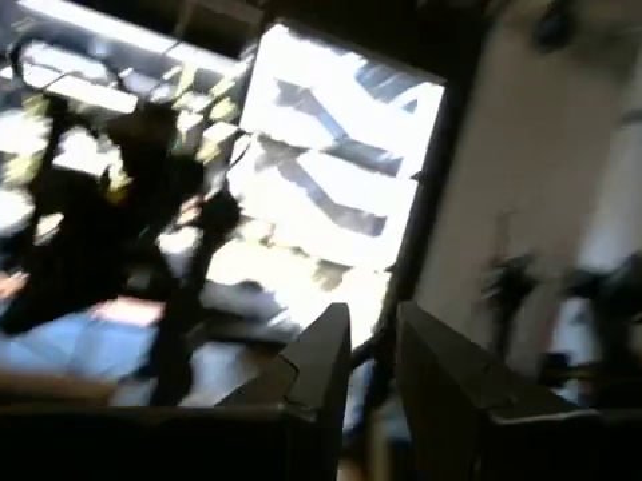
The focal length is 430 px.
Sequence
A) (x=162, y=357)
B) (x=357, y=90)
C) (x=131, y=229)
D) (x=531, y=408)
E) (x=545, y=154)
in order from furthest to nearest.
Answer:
(x=545, y=154) > (x=357, y=90) > (x=162, y=357) > (x=131, y=229) > (x=531, y=408)

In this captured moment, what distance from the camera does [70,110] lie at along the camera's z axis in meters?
0.997

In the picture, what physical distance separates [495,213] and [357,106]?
62.04 inches

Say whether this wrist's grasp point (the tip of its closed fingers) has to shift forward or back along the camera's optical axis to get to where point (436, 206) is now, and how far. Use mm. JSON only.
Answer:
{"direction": "forward", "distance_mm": 637}

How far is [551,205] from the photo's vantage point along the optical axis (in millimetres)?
3544

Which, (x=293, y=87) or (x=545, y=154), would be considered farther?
(x=545, y=154)

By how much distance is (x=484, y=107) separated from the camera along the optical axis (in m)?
3.541

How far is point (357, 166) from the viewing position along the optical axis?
2.903 meters

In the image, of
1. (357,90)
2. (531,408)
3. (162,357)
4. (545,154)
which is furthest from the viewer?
(545,154)

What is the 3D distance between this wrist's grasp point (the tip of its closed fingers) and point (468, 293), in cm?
382.9

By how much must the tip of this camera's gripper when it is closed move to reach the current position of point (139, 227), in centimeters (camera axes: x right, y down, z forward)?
(-17.9, -3.2, 29.2)

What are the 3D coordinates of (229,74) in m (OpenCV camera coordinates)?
(-0.596, -1.087, 2.852)

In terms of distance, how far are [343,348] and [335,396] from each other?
13mm

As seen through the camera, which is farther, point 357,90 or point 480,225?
point 480,225

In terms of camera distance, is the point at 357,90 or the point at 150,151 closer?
the point at 150,151

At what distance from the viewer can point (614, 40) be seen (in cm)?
339.1

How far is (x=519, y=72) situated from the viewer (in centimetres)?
348.6

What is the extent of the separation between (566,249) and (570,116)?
1091 millimetres

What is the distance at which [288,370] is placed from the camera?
70mm

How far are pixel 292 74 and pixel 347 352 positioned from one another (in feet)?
9.943

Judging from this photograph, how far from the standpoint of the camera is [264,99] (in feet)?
9.529

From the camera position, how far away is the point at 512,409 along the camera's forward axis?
0.057m

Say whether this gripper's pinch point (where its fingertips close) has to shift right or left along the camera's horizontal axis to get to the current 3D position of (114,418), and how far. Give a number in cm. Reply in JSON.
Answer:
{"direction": "left", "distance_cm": 3.1}

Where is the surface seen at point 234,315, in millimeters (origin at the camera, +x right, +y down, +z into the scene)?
(-252, 222, 1276)

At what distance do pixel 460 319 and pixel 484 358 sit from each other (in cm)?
391.3

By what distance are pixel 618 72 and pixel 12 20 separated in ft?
14.443

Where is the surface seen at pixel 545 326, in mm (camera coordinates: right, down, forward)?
(1859, 716, 3506)
